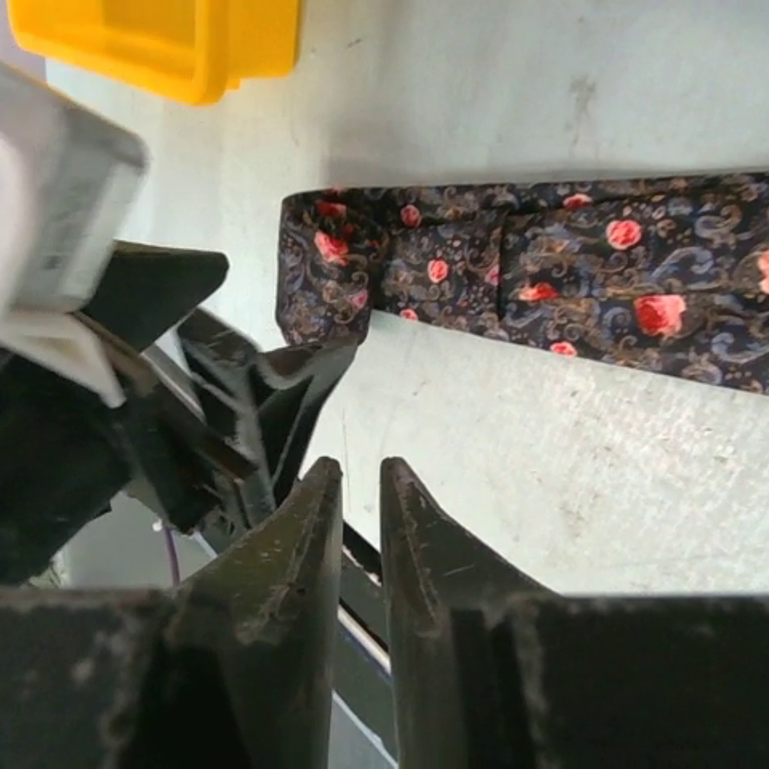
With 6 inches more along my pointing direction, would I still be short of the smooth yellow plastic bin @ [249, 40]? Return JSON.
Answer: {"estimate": true}
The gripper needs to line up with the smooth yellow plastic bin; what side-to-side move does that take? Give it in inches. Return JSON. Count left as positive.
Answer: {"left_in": 2.1}
